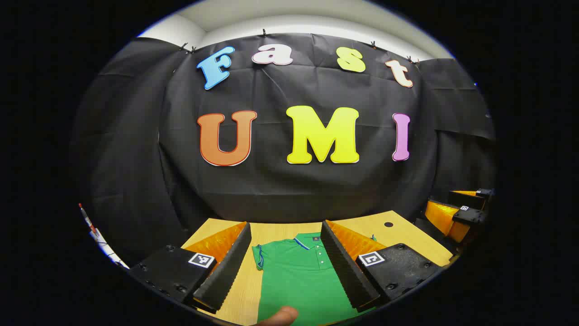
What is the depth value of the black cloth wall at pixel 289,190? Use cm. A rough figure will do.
Somewhere near 65 centimeters.
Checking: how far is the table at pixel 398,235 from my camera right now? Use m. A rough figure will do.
Roughly 0.44 meters.
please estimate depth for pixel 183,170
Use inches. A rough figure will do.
It's about 24 inches away.
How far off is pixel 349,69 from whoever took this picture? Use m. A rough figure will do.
The depth is 0.59 meters.
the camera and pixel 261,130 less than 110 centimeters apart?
Yes.
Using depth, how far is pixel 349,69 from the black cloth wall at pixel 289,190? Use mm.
Straight line: 834 millimeters.
